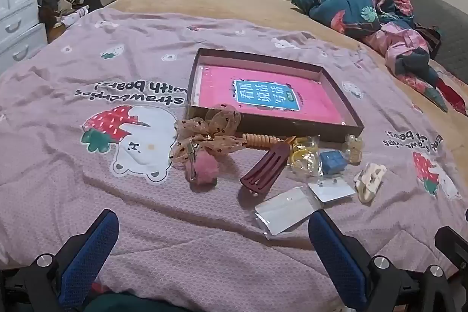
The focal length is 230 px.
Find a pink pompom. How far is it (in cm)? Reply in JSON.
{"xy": [206, 165], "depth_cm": 26.6}
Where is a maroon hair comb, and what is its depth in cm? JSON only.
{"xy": [267, 170], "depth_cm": 29.1}
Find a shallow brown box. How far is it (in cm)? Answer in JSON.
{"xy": [267, 120], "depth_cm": 33.3}
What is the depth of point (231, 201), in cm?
26.2
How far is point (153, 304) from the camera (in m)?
0.178
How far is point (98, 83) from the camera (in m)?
0.402
